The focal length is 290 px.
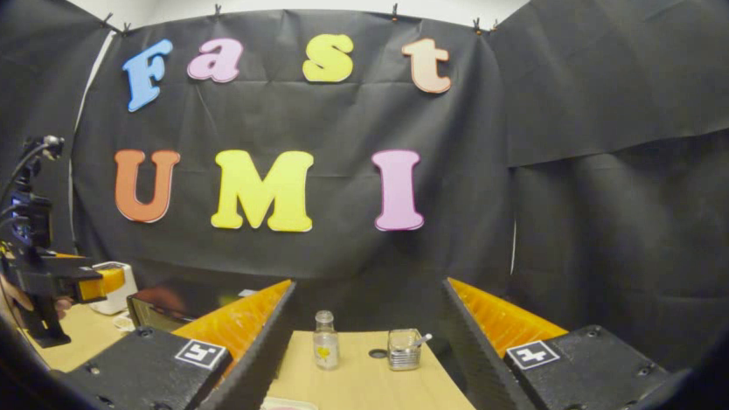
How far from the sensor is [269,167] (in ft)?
3.088

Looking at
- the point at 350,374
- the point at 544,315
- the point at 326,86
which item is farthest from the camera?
the point at 326,86

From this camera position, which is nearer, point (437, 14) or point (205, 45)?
point (205, 45)

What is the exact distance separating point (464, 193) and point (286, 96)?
2.561 feet

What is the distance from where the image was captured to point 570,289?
0.674 m

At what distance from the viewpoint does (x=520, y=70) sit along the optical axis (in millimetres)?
853

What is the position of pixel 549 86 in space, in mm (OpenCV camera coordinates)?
(639, -441, 730)

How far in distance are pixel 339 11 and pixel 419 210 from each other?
102.2 centimetres

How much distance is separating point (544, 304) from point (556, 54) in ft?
3.191

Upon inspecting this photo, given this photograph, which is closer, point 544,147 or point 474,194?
point 544,147

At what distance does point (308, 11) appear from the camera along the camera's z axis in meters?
0.943

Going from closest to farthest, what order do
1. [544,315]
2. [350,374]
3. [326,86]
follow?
[350,374] → [544,315] → [326,86]

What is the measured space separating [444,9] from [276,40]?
0.818m

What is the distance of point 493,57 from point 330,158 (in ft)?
2.905

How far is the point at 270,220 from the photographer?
3.067 ft

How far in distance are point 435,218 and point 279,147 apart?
2.060 ft

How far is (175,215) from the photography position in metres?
0.870

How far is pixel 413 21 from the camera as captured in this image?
994mm

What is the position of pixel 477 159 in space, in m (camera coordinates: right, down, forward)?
(0.430, -0.188, 0.994)

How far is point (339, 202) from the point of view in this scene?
0.960 m

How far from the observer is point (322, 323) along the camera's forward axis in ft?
1.964

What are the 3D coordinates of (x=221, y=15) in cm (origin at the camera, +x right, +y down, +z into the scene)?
(-66.1, -94.6, 86.9)
